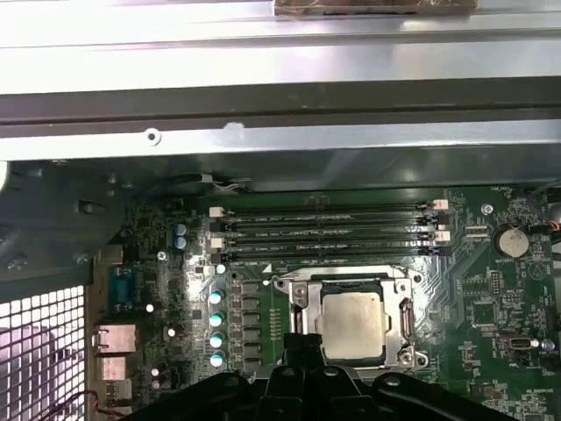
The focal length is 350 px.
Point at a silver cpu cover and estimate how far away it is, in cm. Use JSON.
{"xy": [359, 306], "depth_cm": 23.0}
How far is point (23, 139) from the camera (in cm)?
9.7
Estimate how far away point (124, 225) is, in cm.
24.3
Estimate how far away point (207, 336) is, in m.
0.24
